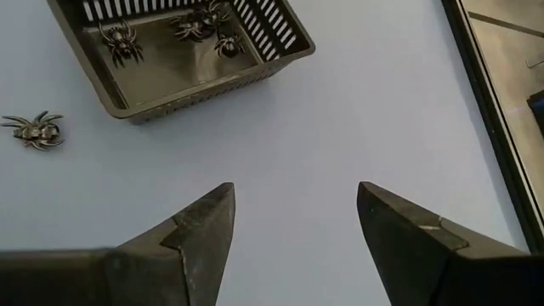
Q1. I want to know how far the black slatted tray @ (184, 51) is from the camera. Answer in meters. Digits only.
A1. 0.233

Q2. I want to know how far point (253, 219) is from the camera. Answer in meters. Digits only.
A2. 0.213

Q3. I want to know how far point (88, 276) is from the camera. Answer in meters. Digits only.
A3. 0.035

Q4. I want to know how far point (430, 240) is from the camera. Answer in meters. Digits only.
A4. 0.065

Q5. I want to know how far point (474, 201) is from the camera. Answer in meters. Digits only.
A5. 0.317

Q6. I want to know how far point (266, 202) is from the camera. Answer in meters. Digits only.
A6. 0.221

